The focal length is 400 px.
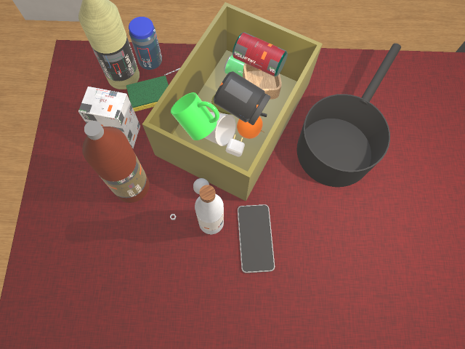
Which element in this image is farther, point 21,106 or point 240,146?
point 21,106

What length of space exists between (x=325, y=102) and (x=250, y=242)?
0.38 metres

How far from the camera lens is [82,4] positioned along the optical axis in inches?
33.52

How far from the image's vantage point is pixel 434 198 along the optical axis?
39.39 inches

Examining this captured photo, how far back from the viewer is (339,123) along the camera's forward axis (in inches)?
41.91

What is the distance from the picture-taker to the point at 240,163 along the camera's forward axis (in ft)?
3.35

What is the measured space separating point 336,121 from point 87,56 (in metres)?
0.71

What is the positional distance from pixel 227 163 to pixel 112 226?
335 mm

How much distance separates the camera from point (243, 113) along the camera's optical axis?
907 millimetres

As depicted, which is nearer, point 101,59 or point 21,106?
point 101,59

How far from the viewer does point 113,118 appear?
0.89 metres

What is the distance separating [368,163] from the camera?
40.36 inches

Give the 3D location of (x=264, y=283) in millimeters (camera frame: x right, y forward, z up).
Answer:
(74, 922, -248)

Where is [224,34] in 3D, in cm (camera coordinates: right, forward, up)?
(-2.2, 106.2, 36.8)

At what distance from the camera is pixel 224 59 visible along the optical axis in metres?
1.13

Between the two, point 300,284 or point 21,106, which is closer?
point 300,284

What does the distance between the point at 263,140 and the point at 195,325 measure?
0.47 meters
